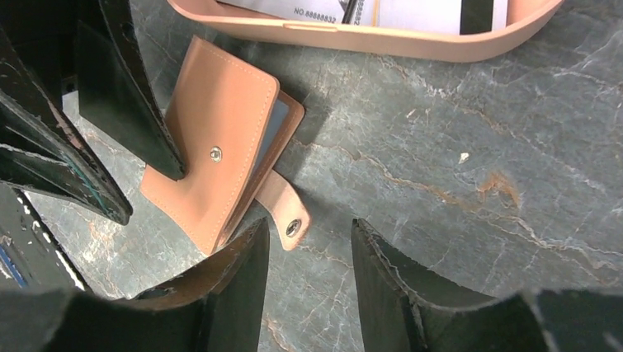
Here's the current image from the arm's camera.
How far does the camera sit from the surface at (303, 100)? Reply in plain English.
From the lens, the surface at (303, 100) is about 0.201 m away.
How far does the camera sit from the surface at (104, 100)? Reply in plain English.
From the lens, the surface at (104, 100) is about 0.196 m away.
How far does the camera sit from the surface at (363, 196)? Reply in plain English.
From the lens, the surface at (363, 196) is about 0.190 m away.
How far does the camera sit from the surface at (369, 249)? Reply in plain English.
From the lens, the surface at (369, 249) is about 0.105 m away.
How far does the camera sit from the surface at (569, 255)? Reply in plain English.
From the lens, the surface at (569, 255) is about 0.155 m away.
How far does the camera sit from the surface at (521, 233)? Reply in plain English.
From the lens, the surface at (521, 233) is about 0.162 m away.
